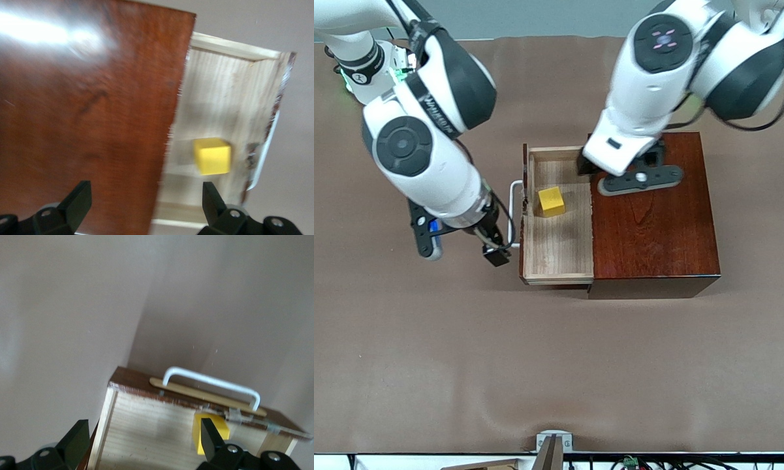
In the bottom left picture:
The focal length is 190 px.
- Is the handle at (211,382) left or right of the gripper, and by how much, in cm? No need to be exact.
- 10 cm to the right
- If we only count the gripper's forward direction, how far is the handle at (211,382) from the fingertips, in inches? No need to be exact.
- 5 in
